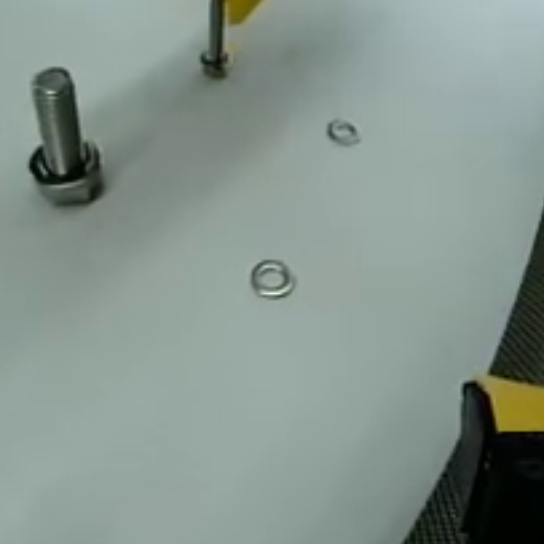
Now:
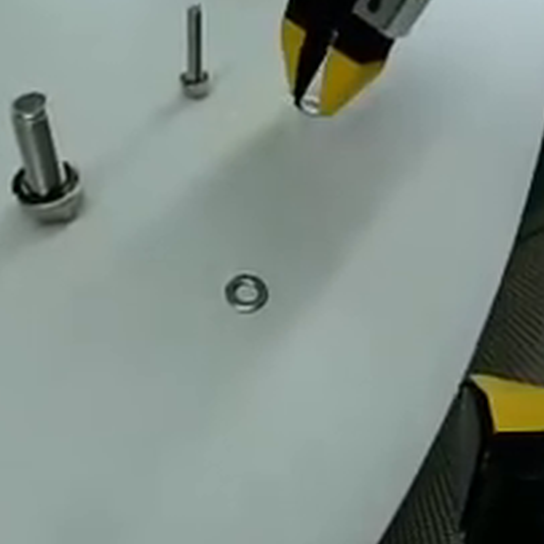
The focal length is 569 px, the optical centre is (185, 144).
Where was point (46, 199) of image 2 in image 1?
[65, 179]
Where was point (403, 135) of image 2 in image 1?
[425, 121]
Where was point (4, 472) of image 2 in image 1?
[18, 468]
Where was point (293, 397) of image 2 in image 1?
[321, 389]
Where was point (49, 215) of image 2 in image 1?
[67, 196]
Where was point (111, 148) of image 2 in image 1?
[131, 127]
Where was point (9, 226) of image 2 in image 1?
[24, 207]
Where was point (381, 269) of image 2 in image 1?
[407, 257]
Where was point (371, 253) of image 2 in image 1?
[396, 240]
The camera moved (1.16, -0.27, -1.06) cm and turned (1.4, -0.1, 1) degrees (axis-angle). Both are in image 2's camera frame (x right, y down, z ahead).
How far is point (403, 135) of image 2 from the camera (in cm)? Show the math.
In image 1: (425, 121)
Lens distortion: too large to triangulate
Estimated depth ≈ 33.9 cm
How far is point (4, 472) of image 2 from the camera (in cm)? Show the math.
In image 1: (18, 468)
Lens distortion: too large to triangulate
Estimated depth ≈ 18.5 cm
